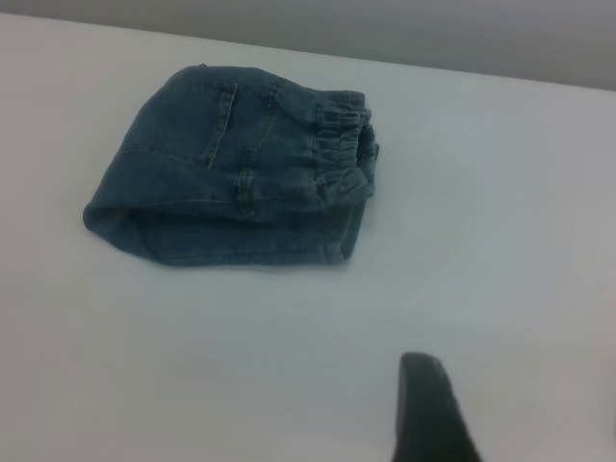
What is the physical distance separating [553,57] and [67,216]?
63.1 centimetres

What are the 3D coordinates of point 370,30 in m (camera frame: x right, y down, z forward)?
(0.092, -0.281, 0.803)

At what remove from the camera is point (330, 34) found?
82.0 cm

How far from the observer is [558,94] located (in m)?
0.72

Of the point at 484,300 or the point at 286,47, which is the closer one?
the point at 484,300

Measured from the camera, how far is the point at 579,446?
44.3 centimetres

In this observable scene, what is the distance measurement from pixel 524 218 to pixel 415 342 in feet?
0.62

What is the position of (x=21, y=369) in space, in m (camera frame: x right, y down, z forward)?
(-0.229, 0.108, 0.481)

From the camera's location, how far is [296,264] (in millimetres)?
542

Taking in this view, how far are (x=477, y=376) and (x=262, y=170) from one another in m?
0.27

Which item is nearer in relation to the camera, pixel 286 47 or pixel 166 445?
pixel 166 445

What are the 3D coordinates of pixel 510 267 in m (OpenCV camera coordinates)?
(0.194, 0.029, 0.550)

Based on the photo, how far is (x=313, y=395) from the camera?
0.47 m

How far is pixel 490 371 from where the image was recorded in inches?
18.95

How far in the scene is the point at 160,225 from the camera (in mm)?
553

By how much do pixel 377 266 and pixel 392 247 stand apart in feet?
0.09

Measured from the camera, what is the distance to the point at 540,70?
2.601 ft

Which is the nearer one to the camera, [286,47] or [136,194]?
[136,194]

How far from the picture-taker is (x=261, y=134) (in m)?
0.60

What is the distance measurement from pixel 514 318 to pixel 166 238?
0.32 m

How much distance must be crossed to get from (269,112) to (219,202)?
12.9 centimetres
